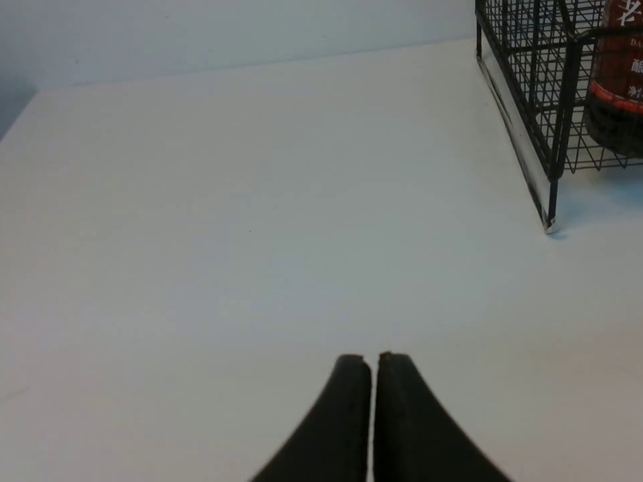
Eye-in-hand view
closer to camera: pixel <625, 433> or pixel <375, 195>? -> Pretty sure it's pixel <625, 433>.
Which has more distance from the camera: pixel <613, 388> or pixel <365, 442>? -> Pixel <613, 388> lies farther out.
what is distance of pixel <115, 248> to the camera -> Around 38.5 centimeters.
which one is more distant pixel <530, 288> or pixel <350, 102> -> Pixel <350, 102>.
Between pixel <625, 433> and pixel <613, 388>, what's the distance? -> Just about 2.2 centimeters.
